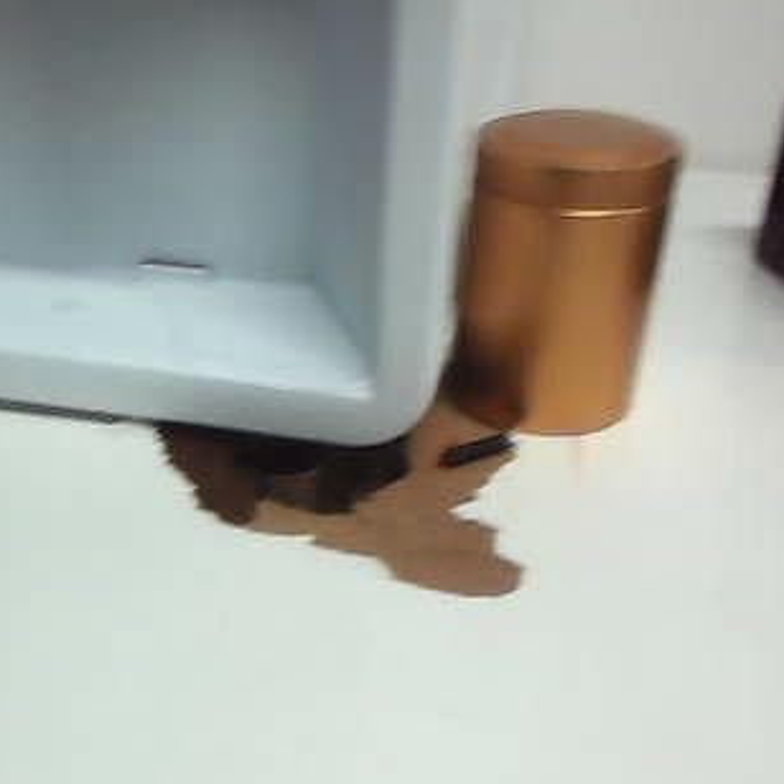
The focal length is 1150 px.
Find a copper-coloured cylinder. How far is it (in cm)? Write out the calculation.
Position in the image: (571, 199)
Opposite edges: (541, 430), (584, 112)
Size in pixels = √((584 − 541)² + (430 − 112)²) = 321 px
Actual size ≈ 7.4 cm
Depth = focal length × actual size / size in pixels = 1150 × 7.4 / 321 = 26.5 cm
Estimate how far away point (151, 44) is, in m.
0.269
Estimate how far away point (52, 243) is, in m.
0.309
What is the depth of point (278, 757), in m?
0.196
